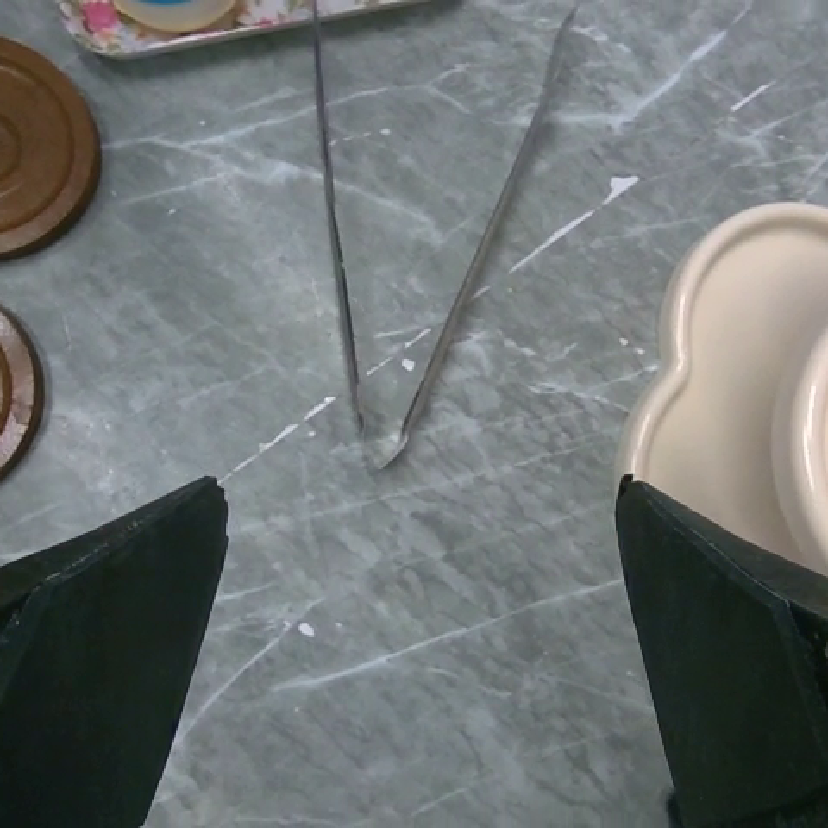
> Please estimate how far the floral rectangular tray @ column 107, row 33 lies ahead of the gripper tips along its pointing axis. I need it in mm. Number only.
284
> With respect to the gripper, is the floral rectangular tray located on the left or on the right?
left
